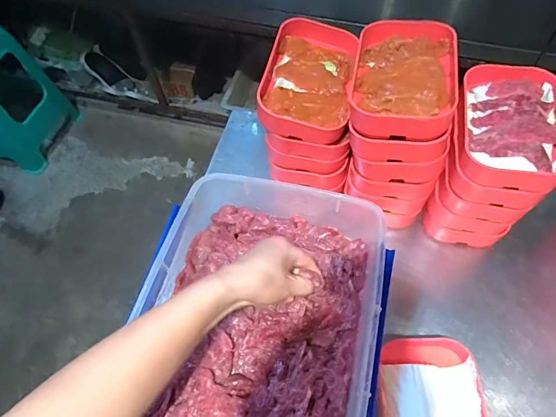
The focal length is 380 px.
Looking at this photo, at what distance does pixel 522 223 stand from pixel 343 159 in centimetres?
31.0

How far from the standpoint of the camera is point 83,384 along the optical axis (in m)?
0.290

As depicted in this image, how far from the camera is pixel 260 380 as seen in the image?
1.328 feet

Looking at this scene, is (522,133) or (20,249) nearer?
(522,133)

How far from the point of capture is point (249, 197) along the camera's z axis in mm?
520

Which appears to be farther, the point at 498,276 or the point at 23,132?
the point at 23,132

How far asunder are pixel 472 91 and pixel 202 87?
161.5cm

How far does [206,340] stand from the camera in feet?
1.417

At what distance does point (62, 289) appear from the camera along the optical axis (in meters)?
1.518

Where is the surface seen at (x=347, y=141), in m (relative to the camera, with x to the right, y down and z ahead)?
(0.095, -0.087, 0.519)

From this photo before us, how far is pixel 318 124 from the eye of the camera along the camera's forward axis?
521 mm

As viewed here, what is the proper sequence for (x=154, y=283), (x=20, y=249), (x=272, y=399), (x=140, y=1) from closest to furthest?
1. (x=272, y=399)
2. (x=154, y=283)
3. (x=20, y=249)
4. (x=140, y=1)

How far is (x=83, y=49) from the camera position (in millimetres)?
1863

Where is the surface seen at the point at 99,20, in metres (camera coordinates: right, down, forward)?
(-0.793, -0.834, 1.874)

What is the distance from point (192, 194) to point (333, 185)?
22.6 cm

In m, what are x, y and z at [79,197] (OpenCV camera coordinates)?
(-0.821, -0.035, 1.669)

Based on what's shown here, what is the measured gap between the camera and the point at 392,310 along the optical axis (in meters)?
0.520

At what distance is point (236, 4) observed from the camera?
2391mm

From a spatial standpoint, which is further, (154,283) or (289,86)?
(289,86)

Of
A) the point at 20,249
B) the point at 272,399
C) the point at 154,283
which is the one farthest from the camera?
the point at 20,249

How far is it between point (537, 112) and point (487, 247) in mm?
204

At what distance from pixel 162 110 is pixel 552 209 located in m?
1.581

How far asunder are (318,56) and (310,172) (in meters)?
0.164
